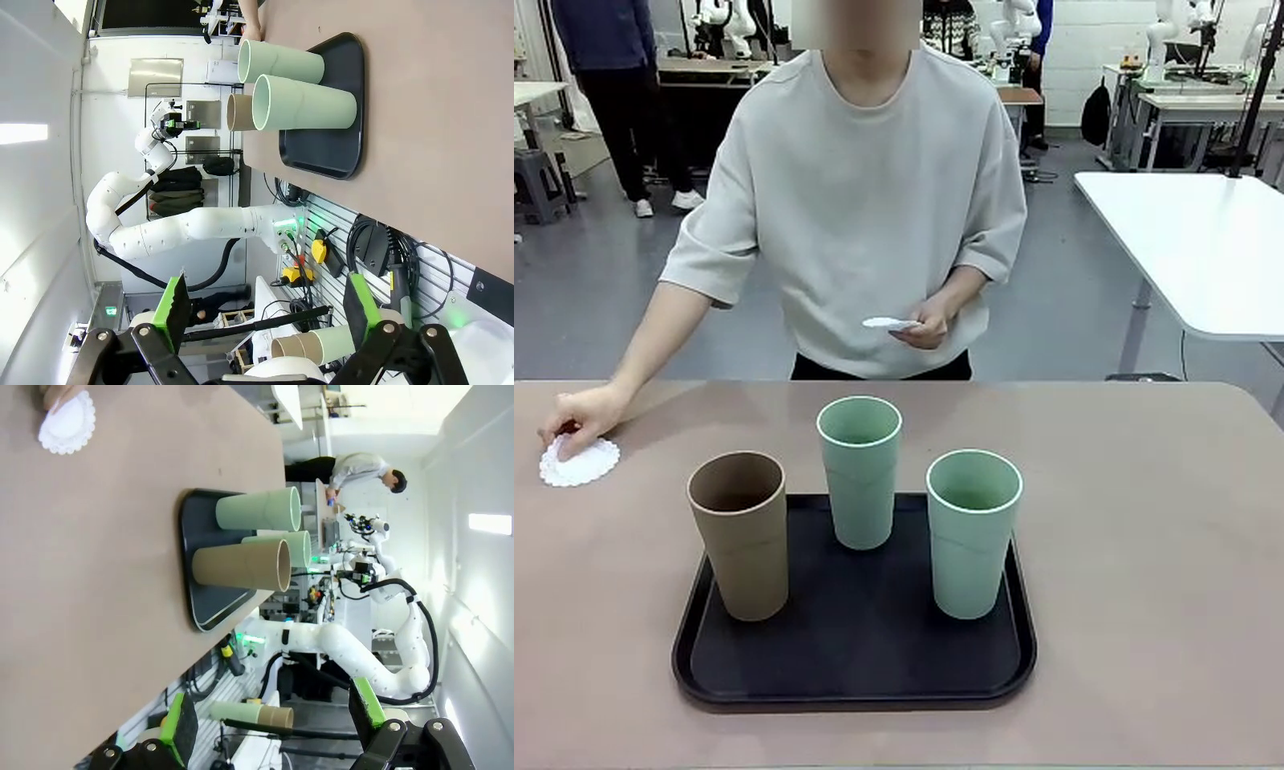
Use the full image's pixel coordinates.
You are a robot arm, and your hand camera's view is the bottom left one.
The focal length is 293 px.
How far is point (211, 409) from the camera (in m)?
0.544
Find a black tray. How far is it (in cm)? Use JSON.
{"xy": [209, 609], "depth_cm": 56.8}
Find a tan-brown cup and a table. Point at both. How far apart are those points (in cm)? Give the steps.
Tan-brown cup: at (241, 564), depth ≈ 46.2 cm
Table: at (96, 626), depth ≈ 30.9 cm
Difference across the image ≈ 18.3 cm
Depth difference = 46.2 - 30.9 = 15.3 cm
Total distance = sqrt(difference across the image^2 + depth difference^2) = sqrt(18.3^2 + 15.3^2) = 23.9 cm
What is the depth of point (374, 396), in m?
3.427
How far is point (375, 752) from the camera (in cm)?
7.4
